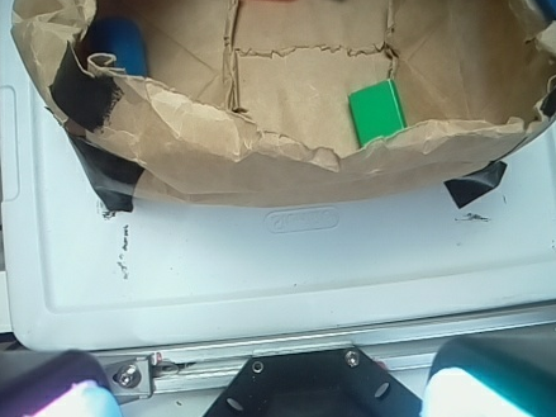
<question>Need depth of the green block at <380, 113> from the camera.</question>
<answer>Approximately 26.7 cm.</answer>
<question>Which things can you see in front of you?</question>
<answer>I can see an open brown paper bag with black tape, a green block, a rounded blue object, part of something red-orange, and a white plastic lid or surface beneath the bag.</answer>
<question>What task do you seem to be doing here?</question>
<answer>I seem to be picking items from, or placing them into, an open paper bag.</answer>
<question>Pixel <81, 279> — depth?</question>
<answer>27.0 cm, roughly.</answer>
<question>Could you tell me how far apart pixel <164, 393> and pixel <537, 321> really are?</question>
<answer>That's roughly 25.2 cm.</answer>
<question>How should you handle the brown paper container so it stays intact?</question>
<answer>Gently, without tearing the paper.</answer>
